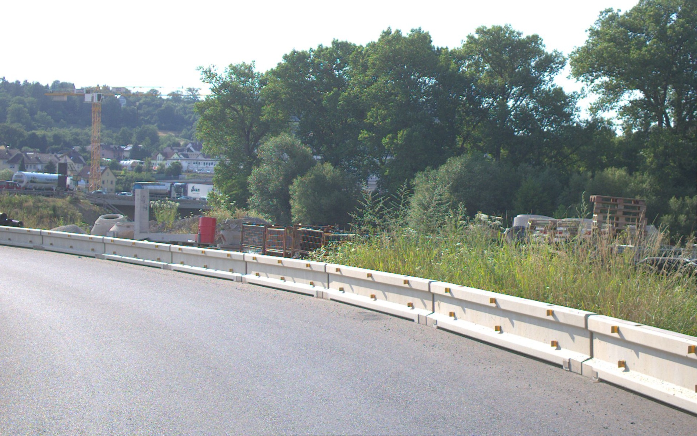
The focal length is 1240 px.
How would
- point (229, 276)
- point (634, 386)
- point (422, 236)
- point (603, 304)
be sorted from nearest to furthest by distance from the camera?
point (634, 386) → point (603, 304) → point (422, 236) → point (229, 276)

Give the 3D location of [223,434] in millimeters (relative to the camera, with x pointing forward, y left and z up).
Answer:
(8005, 790, -1409)

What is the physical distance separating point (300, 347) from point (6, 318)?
5120 millimetres

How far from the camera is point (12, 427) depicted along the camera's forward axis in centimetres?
831

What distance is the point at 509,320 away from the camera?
1232 cm

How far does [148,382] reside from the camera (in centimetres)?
1042

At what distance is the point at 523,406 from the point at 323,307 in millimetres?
7742

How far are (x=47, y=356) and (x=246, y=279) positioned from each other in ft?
32.7

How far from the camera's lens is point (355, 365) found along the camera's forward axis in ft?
37.3

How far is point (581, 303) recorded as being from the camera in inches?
463

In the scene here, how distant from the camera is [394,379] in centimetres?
1043

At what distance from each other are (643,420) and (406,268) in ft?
27.3

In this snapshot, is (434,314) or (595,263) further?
(434,314)

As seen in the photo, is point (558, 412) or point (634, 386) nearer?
point (558, 412)

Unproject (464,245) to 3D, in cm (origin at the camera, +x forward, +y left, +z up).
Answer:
(1733, -165, -44)

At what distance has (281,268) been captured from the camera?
67.4 ft

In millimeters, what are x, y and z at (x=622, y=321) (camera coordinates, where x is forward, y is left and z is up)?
(10642, -2363, -914)

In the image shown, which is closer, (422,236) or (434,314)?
(434,314)

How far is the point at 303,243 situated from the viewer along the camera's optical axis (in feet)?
71.8

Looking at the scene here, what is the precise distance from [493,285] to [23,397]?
19.0 feet

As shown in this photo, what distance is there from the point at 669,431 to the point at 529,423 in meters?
0.91

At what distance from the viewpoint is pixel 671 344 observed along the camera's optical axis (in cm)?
891

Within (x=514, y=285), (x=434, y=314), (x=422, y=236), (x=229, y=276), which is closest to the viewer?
(x=514, y=285)
